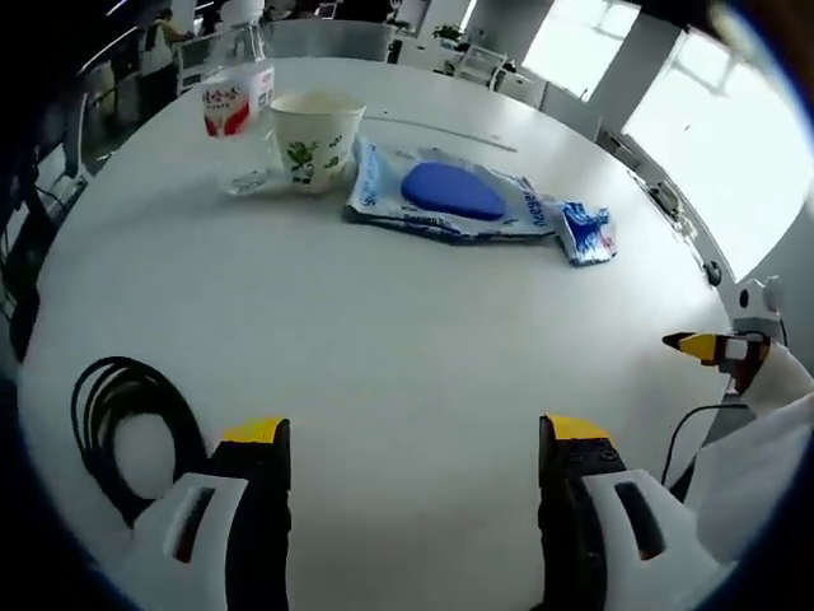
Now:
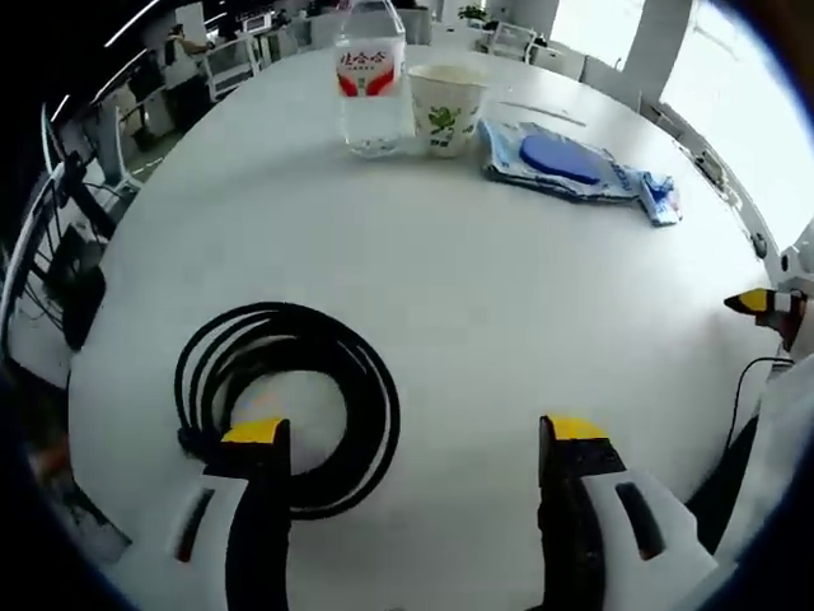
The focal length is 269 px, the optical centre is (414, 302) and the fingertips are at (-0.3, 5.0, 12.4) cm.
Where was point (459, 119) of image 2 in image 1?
[317, 153]
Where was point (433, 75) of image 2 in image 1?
[291, 107]
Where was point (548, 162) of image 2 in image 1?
[433, 196]
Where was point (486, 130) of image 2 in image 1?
[362, 161]
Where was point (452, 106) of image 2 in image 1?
[307, 140]
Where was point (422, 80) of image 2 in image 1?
[280, 113]
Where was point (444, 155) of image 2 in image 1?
[309, 193]
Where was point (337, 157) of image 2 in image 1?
[213, 193]
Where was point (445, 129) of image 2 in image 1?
[304, 165]
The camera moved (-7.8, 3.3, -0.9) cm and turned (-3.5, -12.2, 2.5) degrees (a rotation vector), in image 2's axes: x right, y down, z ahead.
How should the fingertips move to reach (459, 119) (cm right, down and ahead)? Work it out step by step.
Match in image 1: (317, 153)
Lens distortion: too large to triangulate
Depth ≈ 18.4 cm
Right of the camera ≈ 3.8 cm
Down from the camera ≈ -15.3 cm
From the fingertips = (right, down, depth) - fingertips = (3.8, -15.3, 18.4) - (-0.3, 5.0, 12.4) = (4.1, -20.3, 6.0) cm
Between the fingers? no
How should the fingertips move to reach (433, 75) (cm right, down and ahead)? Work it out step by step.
Match in image 1: (291, 107)
Lens distortion: too large to triangulate
Depth ≈ 18.0 cm
Right of the camera ≈ 1.7 cm
Down from the camera ≈ -20.7 cm
From the fingertips = (right, down, depth) - fingertips = (1.7, -20.7, 18.0) - (-0.3, 5.0, 12.4) = (2.0, -25.7, 5.6) cm
Between the fingers? no
